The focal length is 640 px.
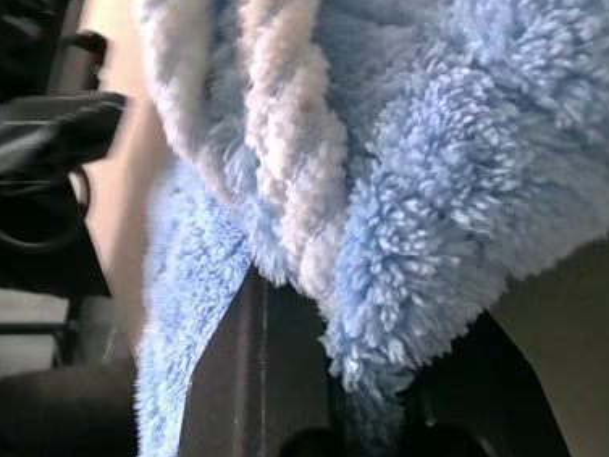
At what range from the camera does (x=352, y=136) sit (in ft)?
0.217

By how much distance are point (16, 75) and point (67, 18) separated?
0.082 feet

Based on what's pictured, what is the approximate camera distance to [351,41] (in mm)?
71

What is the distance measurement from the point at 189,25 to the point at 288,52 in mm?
13

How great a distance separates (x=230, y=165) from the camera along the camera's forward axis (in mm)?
72

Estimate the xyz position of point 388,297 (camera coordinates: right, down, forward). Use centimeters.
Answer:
(0.8, 0.6, 6.0)

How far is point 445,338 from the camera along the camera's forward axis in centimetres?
6.2

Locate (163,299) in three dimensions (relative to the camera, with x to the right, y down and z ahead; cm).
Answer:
(-2.6, 1.3, 11.9)

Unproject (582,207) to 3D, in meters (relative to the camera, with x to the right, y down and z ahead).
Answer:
(0.025, -0.002, 0.059)

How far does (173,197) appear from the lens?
0.120 metres

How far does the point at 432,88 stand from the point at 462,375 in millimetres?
28

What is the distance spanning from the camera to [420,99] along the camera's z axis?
0.207ft

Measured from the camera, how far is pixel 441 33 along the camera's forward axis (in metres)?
0.066

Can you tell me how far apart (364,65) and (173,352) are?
6.6cm

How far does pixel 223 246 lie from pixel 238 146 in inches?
1.28

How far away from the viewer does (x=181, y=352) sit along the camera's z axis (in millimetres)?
110

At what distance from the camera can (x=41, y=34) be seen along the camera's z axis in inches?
7.74

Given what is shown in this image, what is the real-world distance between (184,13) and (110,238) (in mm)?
257
